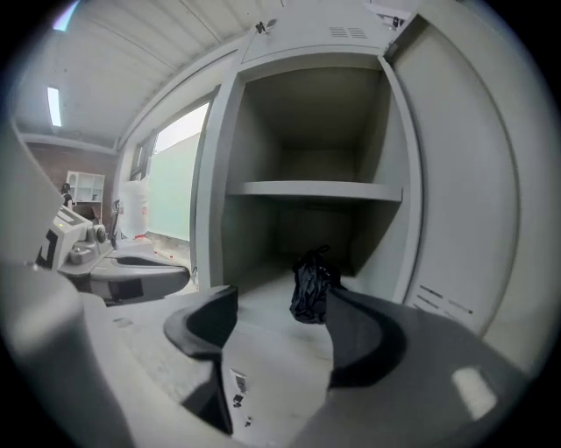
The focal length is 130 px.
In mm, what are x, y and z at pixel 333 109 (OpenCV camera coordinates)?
(126, -272, 246)

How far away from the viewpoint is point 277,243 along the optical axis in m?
0.57

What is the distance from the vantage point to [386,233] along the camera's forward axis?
0.615ft

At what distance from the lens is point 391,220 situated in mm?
173

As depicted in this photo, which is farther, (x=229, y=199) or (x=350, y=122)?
(x=350, y=122)

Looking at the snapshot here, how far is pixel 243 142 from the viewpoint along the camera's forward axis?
0.22 m

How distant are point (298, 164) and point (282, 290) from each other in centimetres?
45.7

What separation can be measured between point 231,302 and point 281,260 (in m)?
0.39

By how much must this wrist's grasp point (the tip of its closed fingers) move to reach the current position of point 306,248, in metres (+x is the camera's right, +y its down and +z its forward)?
(0.112, 0.051, 0.429)

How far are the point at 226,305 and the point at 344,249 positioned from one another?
50.7cm

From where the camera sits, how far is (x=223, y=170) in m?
0.18

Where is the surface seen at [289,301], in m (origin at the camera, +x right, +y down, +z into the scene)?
(0.017, 0.152, 0.233)

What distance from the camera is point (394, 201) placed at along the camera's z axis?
0.544ft

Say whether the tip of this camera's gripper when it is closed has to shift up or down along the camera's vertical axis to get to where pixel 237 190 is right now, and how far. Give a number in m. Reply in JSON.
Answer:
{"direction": "up", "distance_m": 0.109}

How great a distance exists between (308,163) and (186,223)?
1.35 metres

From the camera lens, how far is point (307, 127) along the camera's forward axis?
1.075ft

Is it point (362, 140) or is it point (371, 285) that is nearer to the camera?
point (371, 285)

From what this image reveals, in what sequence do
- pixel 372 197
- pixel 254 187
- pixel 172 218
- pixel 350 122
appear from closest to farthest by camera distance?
pixel 372 197
pixel 254 187
pixel 350 122
pixel 172 218

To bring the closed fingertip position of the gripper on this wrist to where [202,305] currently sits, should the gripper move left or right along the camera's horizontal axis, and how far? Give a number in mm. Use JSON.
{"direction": "left", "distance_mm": 32}

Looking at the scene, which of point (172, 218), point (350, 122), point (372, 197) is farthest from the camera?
point (172, 218)

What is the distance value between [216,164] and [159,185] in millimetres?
2061

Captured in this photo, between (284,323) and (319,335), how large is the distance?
55mm

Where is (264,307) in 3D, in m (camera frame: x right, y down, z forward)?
(-0.029, 0.149, 0.208)

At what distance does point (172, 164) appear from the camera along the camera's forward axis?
4.389 ft

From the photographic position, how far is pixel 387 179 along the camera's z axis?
0.19 meters

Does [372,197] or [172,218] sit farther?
[172,218]

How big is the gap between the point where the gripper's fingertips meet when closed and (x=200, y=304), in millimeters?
63
